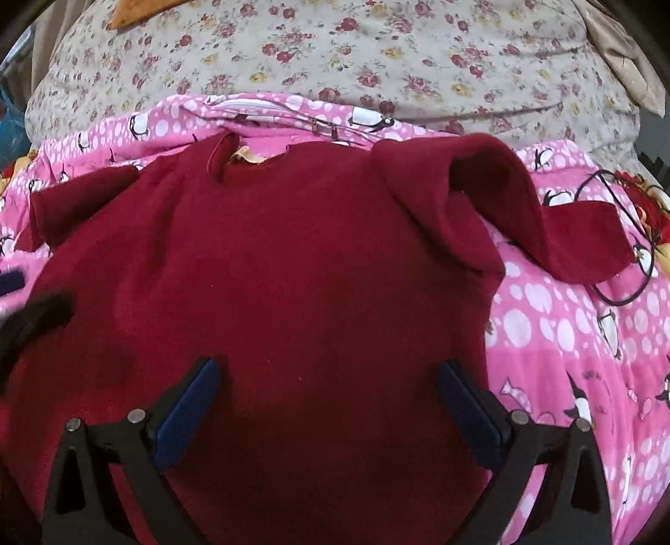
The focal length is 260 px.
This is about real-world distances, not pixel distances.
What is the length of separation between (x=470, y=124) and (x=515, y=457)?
337 millimetres

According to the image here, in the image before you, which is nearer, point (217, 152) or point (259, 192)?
point (259, 192)

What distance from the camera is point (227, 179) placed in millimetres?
213

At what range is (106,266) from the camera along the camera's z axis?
0.137 meters

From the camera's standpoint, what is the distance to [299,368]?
10.6 centimetres

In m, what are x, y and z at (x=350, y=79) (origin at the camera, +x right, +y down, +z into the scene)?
(0.020, -0.234, 0.256)

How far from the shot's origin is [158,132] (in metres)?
0.260

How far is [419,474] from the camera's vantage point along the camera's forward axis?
0.252 feet

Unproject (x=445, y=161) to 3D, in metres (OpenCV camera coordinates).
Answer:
(0.051, -0.052, 0.106)

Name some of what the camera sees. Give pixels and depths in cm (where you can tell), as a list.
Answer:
- floral cream bedsheet (338,56)
- dark red long-sleeved sweater (274,271): 13.9 cm
- orange cloth (132,8)
- pink penguin-print blanket (573,335)
- black cable (653,257)

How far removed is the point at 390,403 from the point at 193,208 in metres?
0.185

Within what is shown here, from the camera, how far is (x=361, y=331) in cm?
11.8

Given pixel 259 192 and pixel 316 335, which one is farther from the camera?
pixel 259 192

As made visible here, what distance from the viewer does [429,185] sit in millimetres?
115

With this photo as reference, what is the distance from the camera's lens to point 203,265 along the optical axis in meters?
0.139

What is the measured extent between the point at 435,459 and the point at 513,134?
36.8 cm

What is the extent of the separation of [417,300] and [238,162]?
22.3 cm

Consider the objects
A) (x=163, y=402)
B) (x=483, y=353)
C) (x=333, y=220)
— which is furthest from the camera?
(x=333, y=220)
